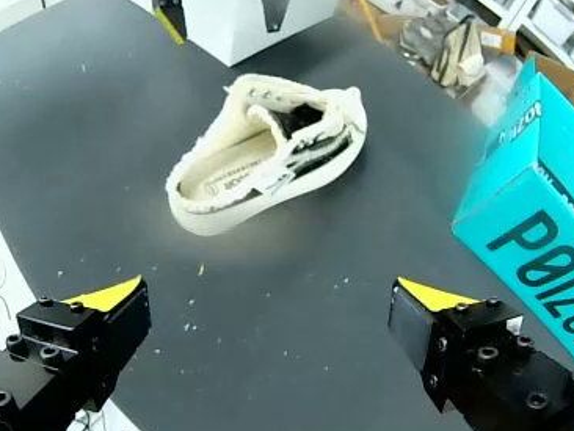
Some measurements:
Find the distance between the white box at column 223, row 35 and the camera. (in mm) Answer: ~395 millimetres
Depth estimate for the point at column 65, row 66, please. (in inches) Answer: ~14.7 inches
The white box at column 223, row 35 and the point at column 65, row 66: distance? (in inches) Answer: ~9.8 inches
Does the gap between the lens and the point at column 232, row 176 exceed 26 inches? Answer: no
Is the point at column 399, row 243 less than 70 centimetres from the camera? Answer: yes
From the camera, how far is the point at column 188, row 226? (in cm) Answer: ~31.2 centimetres
